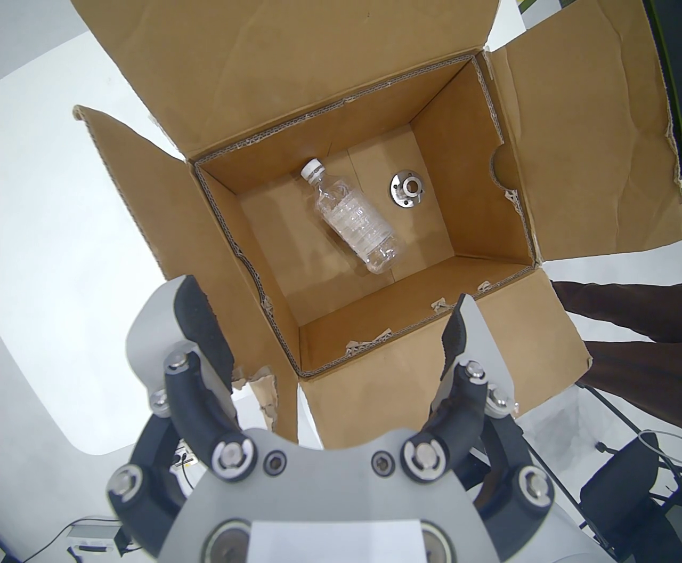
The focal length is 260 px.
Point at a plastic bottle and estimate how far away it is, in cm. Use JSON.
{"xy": [350, 223], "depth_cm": 36.0}
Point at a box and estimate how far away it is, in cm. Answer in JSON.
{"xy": [404, 372], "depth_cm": 25.9}
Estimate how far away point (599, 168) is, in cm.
21.0
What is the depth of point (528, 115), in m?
0.233
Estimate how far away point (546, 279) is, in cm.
27.7
